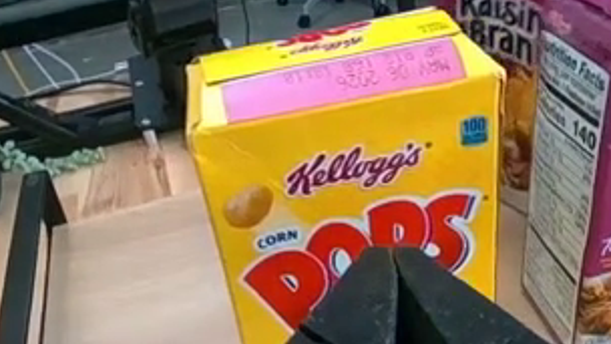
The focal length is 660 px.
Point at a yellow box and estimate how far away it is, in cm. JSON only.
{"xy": [354, 180], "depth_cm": 15.7}
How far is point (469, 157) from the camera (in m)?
0.16
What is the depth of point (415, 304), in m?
0.08
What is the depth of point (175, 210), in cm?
33.3
